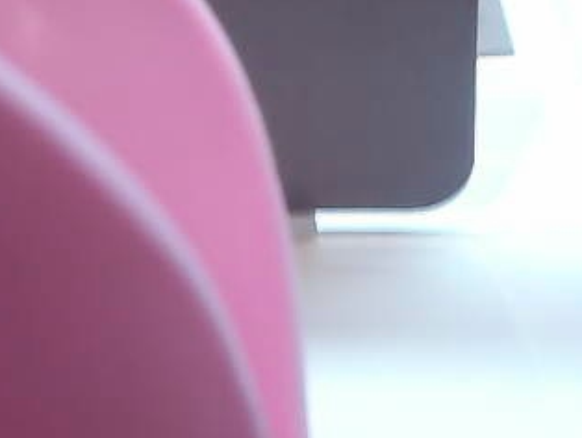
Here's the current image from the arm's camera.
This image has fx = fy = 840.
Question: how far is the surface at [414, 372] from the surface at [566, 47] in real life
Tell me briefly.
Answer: About 41.0 cm, straight-line.

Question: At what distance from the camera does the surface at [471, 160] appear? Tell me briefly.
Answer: Looks like 46.4 cm.

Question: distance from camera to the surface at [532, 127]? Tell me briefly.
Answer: Around 59.9 cm.

